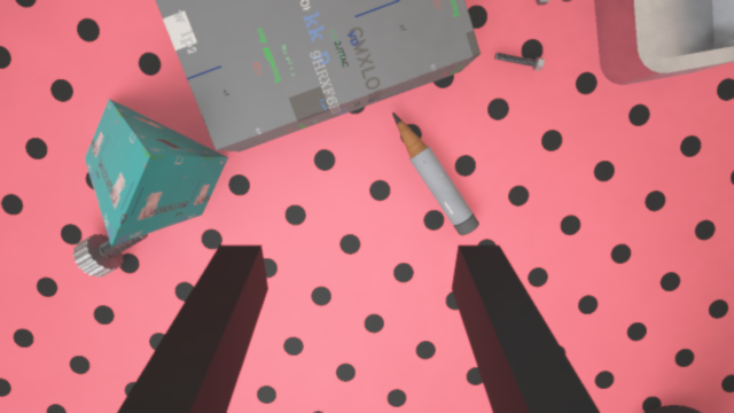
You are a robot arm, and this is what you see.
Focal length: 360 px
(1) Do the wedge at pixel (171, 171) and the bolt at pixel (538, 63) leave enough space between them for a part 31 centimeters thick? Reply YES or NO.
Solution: NO
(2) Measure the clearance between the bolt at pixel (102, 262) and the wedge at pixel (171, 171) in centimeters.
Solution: 2
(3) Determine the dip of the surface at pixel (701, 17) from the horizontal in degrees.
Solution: 0
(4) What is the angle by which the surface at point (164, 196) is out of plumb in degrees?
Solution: 0
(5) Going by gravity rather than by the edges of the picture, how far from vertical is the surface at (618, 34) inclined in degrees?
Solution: 0
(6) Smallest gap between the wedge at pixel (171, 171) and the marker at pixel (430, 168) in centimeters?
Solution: 12
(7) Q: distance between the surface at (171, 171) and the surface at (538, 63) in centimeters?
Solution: 24
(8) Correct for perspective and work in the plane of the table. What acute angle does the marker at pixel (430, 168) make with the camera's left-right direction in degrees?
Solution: 56
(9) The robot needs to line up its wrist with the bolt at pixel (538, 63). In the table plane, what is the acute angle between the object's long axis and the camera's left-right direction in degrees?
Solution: 11
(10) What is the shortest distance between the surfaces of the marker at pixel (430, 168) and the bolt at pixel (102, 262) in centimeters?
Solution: 19
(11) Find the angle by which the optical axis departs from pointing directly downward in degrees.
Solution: 7
